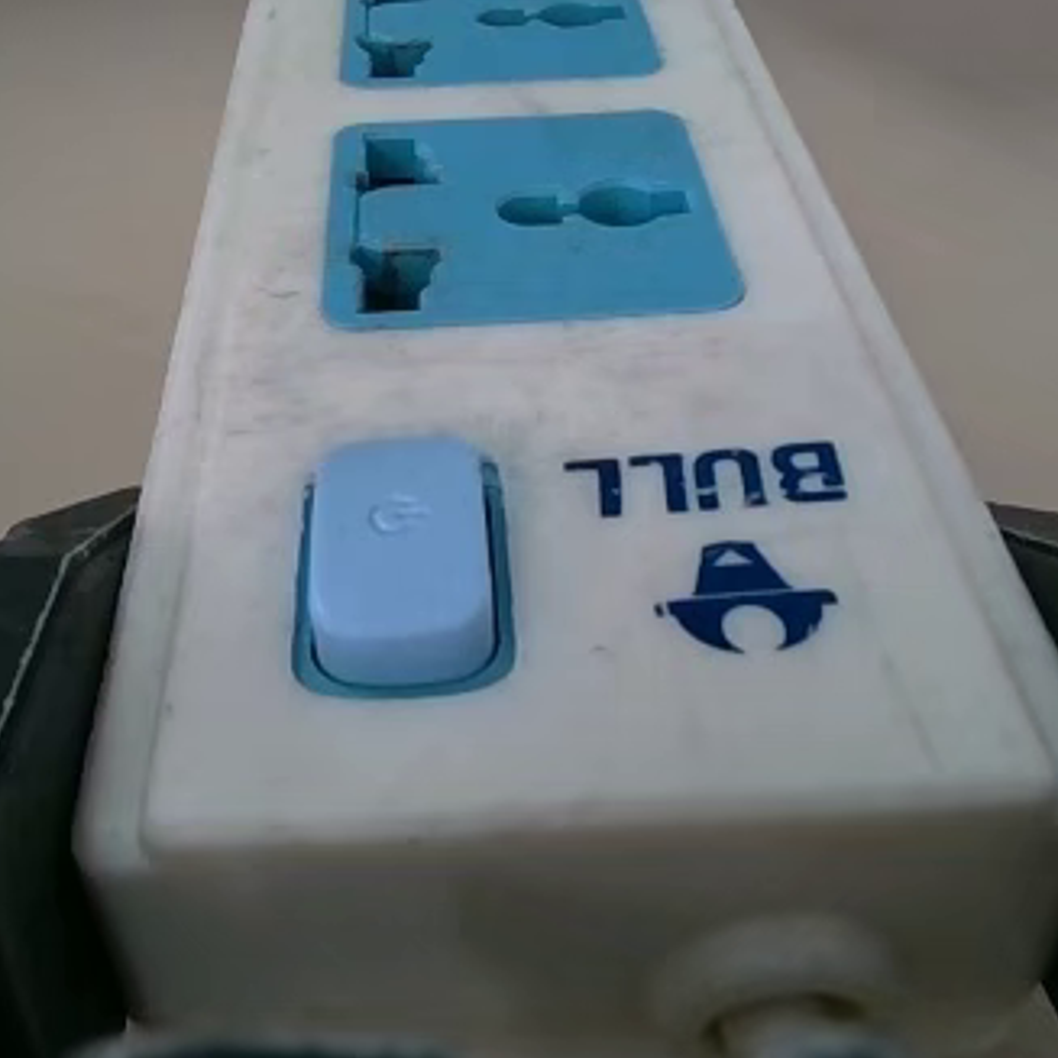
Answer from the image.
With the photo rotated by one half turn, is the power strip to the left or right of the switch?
Left

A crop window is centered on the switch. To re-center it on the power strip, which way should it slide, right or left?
Right

